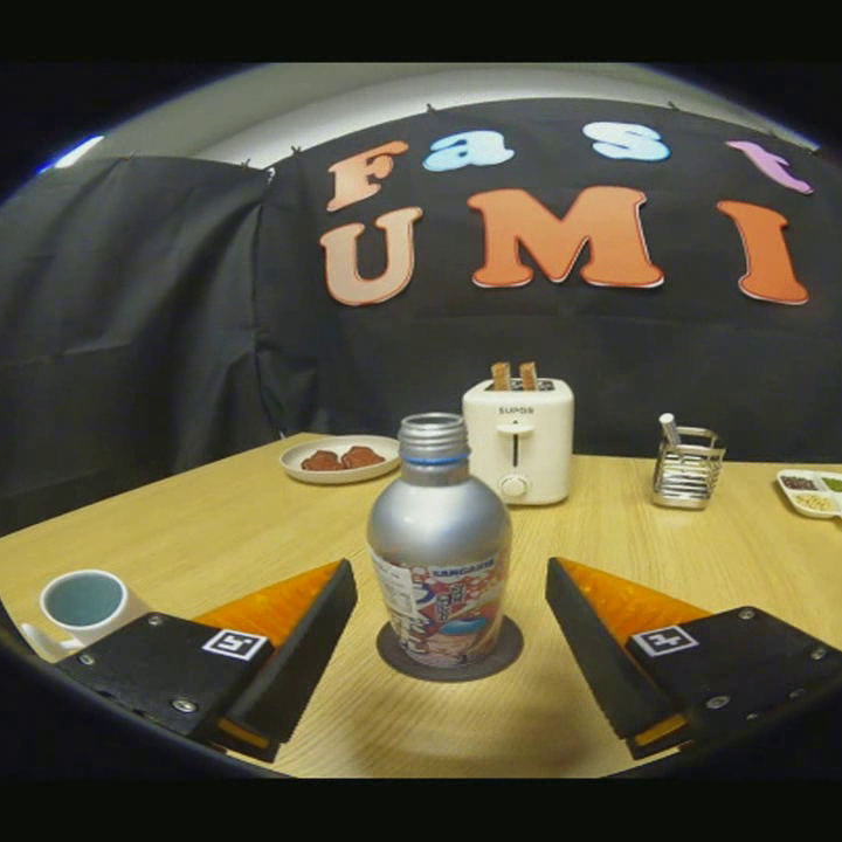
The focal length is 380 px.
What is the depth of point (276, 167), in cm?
78.5
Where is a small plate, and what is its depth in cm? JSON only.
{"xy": [322, 477], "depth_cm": 53.0}
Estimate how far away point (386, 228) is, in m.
0.762
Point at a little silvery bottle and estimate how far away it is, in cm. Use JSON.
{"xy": [436, 524], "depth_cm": 15.9}
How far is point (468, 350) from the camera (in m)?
0.787
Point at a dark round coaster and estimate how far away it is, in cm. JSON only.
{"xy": [504, 653], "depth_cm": 21.4}
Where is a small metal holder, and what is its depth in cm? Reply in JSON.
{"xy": [691, 448], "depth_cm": 36.8}
